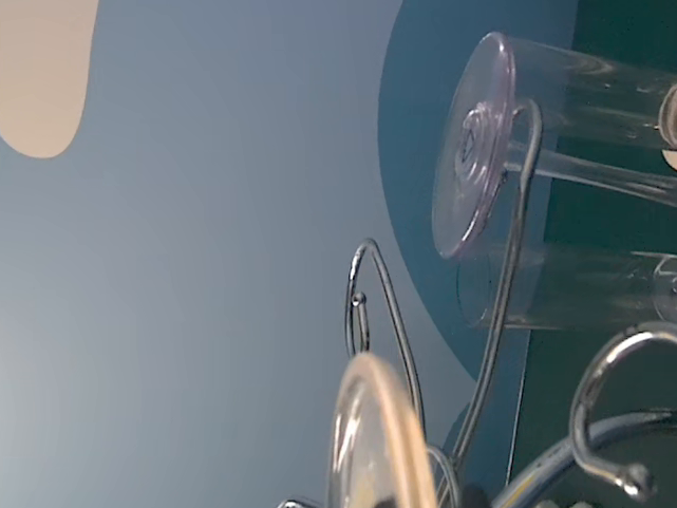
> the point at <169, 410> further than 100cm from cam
No
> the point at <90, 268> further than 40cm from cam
Yes
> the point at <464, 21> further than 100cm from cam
No
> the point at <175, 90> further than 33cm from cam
Yes
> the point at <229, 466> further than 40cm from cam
Yes
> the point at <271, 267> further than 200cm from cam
No
